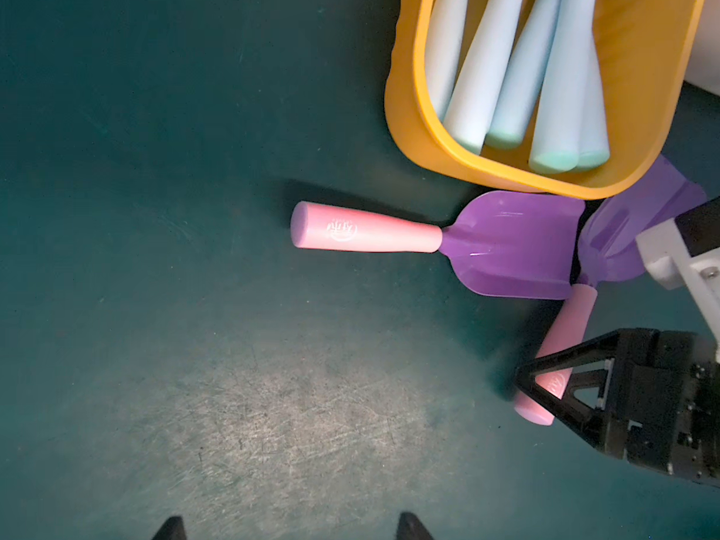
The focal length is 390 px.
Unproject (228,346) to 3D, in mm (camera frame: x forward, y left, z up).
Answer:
(248, 88, -48)

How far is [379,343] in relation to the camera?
0.286 metres

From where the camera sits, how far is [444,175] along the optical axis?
0.950 feet

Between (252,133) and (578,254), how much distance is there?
10.04 inches

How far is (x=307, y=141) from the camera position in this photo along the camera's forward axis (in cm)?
25.4

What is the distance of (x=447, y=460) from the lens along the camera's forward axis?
317mm

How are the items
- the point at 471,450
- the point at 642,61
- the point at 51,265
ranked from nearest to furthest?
the point at 51,265 → the point at 642,61 → the point at 471,450

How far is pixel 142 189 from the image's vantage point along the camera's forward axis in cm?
22.0

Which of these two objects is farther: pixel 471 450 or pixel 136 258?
pixel 471 450

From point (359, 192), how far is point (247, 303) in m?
0.102

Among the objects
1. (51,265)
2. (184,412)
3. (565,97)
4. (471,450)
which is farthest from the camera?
(471,450)

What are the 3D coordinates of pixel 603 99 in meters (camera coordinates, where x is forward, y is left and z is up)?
(0.283, -0.149, 0.100)

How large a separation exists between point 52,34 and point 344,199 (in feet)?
0.624

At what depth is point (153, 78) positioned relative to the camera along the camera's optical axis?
218 mm

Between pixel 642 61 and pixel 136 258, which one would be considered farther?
pixel 642 61

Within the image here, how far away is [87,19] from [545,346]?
1.191 feet

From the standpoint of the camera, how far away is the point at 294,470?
0.894ft

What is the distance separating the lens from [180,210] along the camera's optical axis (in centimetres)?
22.9

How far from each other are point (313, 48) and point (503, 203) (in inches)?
6.33

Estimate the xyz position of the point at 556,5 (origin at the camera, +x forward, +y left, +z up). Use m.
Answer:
(0.278, -0.119, 0.154)

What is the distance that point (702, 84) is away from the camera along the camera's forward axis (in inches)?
13.81

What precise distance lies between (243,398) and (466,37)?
0.269m

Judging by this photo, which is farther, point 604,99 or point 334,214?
point 604,99
